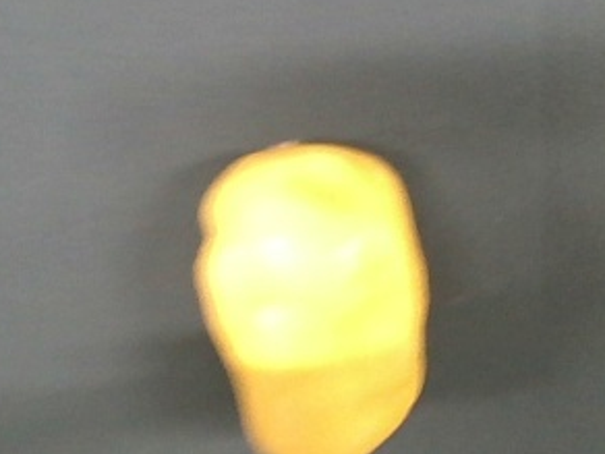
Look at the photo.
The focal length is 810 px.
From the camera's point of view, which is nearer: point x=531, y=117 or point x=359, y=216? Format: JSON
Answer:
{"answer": "point x=359, y=216"}
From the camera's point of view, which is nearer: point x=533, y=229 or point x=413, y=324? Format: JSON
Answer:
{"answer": "point x=413, y=324"}
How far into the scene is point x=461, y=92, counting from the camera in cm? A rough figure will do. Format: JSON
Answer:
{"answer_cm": 23}
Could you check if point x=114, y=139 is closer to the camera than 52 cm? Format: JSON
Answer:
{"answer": true}
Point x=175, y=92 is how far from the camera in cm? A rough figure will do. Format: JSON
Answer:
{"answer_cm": 23}
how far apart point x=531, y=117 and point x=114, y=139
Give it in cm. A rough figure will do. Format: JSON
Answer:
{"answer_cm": 12}
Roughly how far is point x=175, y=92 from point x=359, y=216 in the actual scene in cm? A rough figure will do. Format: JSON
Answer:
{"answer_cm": 7}
